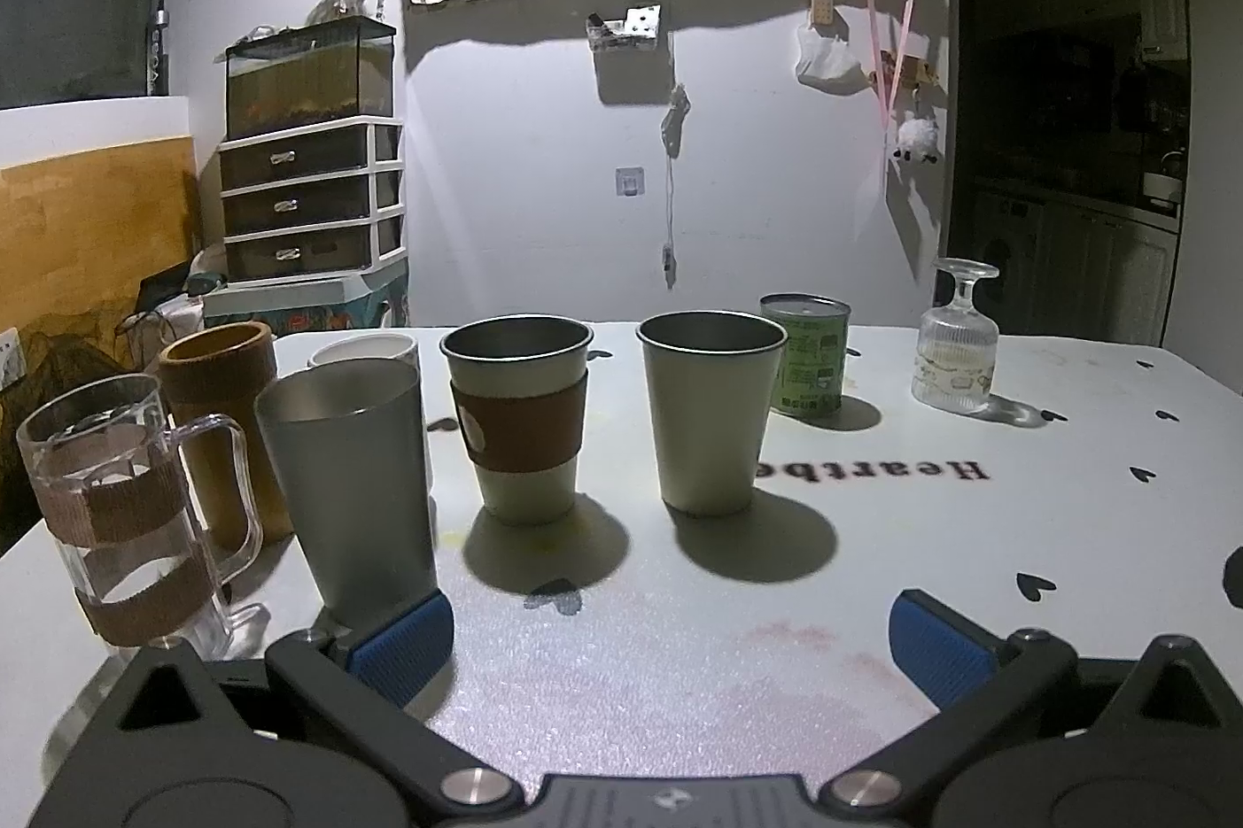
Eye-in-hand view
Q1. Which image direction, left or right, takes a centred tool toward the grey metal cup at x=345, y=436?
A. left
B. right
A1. A

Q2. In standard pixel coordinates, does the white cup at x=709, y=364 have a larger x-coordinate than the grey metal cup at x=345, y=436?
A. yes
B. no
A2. A

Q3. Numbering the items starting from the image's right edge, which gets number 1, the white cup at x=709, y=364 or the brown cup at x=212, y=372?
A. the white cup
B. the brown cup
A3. A

